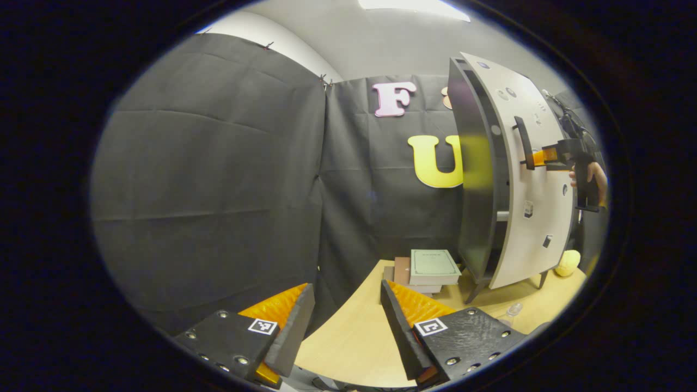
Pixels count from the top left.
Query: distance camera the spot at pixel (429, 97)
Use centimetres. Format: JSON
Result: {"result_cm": 85.0}
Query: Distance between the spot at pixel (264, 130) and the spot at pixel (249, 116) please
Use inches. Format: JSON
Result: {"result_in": 4.3}
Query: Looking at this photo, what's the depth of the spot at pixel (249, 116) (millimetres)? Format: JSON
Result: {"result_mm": 576}
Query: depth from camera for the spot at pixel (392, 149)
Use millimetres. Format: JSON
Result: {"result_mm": 929}
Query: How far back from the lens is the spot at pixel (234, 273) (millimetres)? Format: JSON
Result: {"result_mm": 501}
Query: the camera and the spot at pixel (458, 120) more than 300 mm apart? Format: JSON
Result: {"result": true}
